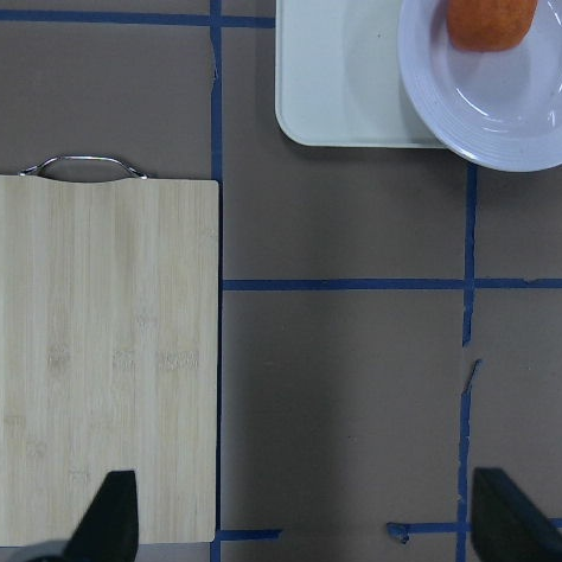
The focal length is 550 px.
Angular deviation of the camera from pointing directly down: 7 degrees
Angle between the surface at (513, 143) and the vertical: 40 degrees
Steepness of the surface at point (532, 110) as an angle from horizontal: 2 degrees
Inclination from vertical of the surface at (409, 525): 90 degrees
